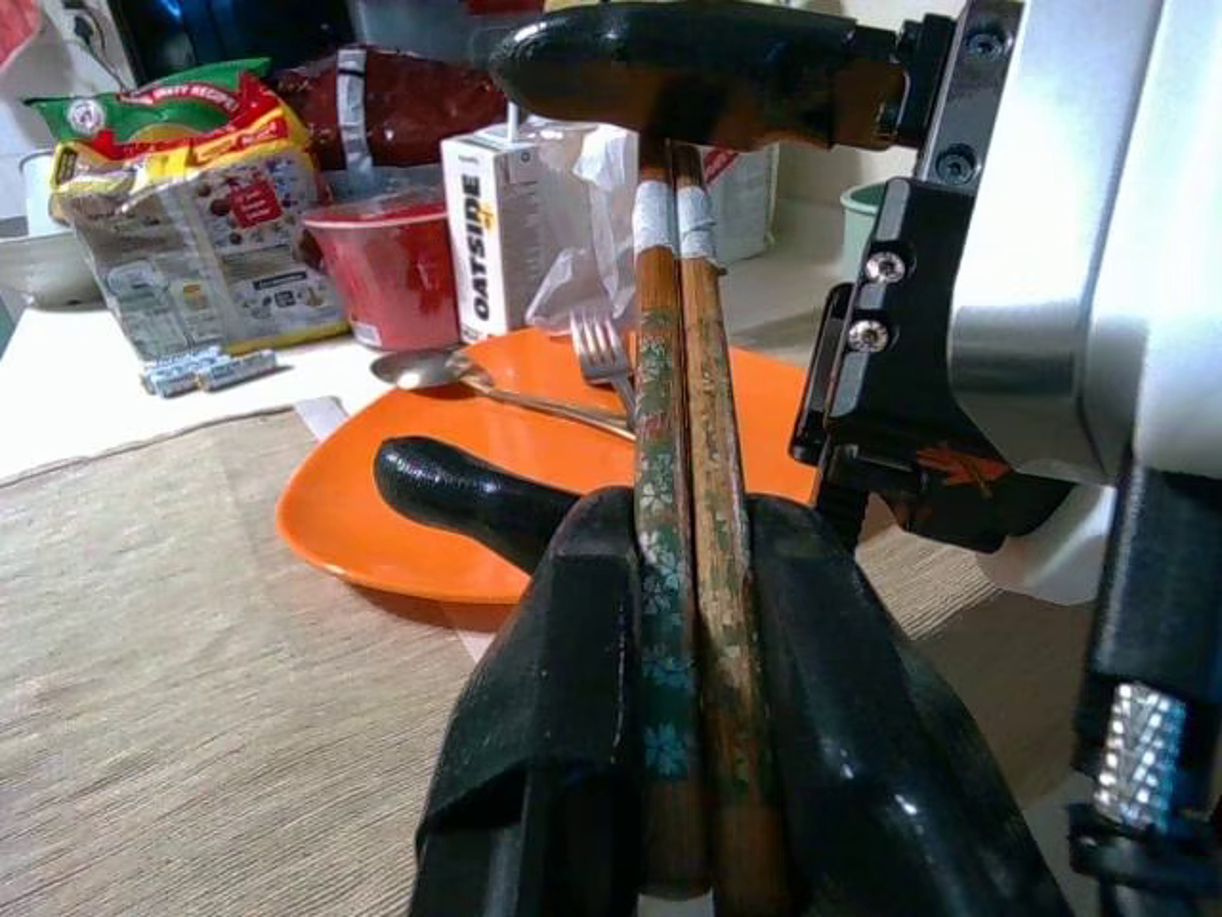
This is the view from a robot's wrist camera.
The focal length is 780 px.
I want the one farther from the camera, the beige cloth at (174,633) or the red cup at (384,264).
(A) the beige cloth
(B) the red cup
B
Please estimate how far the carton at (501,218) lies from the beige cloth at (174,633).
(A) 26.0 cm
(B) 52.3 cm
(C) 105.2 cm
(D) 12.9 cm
A
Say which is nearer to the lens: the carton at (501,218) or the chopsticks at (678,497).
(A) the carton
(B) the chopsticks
B
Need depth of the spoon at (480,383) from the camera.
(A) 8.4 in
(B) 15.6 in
B
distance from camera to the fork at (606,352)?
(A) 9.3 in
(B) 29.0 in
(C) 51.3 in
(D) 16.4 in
D
